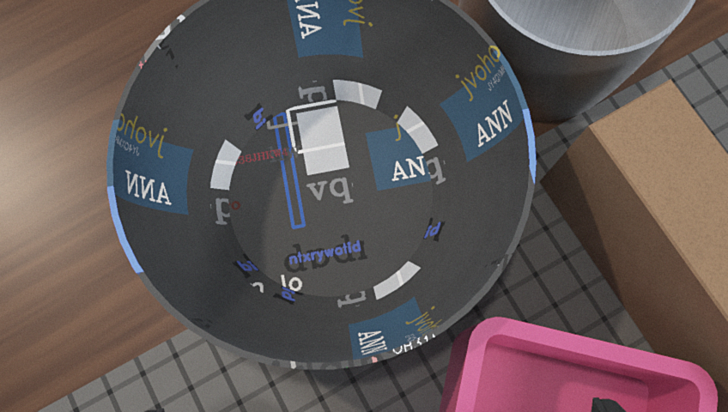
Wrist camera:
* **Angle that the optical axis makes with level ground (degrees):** 75°
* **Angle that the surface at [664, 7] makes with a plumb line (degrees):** 1°
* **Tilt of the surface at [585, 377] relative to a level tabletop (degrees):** 0°
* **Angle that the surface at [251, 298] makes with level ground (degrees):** 55°
